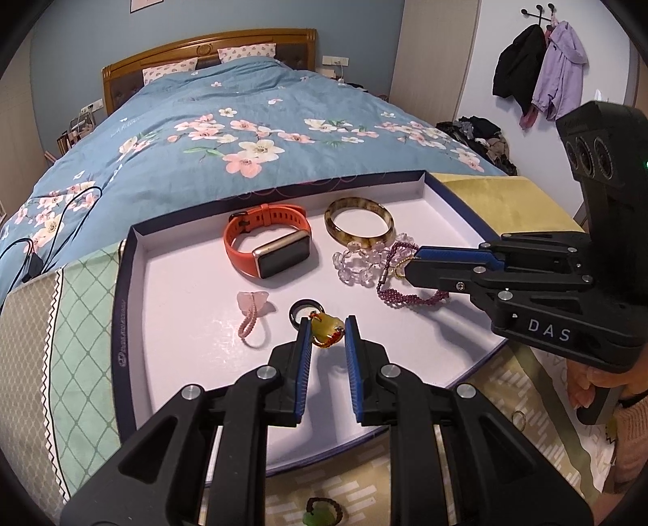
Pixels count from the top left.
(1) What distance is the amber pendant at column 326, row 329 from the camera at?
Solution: 12.2 cm
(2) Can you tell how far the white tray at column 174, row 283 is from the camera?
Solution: 15.9 cm
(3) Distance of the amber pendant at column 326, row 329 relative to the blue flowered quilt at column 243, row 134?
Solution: 52.7 cm
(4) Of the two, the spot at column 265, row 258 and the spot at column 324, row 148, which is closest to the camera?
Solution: the spot at column 265, row 258
